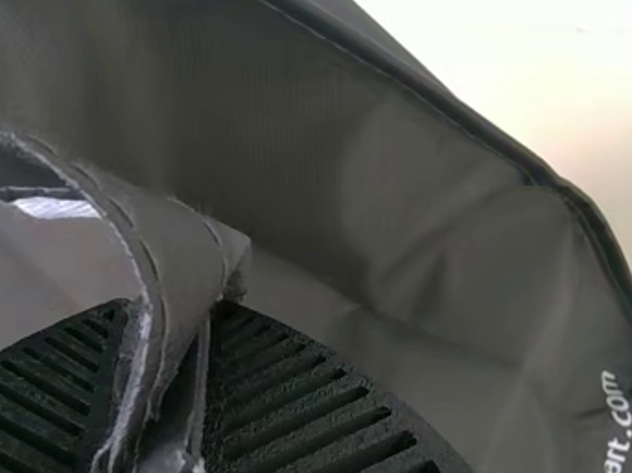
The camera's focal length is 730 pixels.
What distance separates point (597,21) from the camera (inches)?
Estimated at 17.9 in.

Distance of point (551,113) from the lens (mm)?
I'd estimate 457 mm.

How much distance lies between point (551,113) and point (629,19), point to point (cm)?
I get 6.5 cm.

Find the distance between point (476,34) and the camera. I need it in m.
Point (476,34) sits about 0.514 m away.

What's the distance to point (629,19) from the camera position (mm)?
Close to 443 mm.

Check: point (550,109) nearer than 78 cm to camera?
yes

